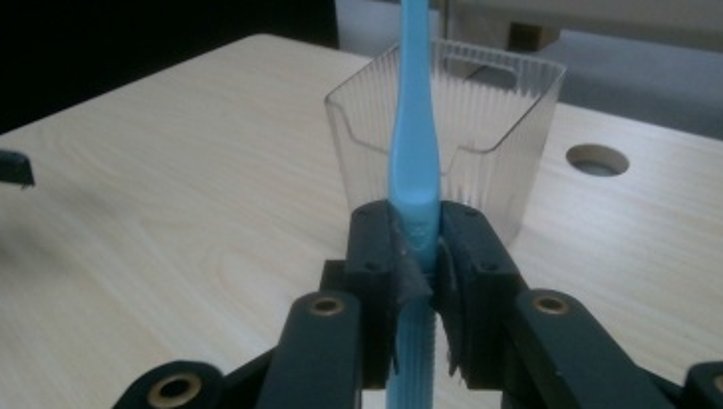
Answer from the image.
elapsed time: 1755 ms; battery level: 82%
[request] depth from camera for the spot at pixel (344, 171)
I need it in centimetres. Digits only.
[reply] 27.6
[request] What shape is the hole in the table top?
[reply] Round
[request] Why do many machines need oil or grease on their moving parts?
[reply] Oil or grease cuts down friction, so the parts move smoothly and wear out more slowly.
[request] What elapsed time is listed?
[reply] The elapsed time listed is 1755 ms.
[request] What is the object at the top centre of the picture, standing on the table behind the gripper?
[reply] It is a clear plastic container with ribbed sides and an open top.
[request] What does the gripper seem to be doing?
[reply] Holding a long blue object upright
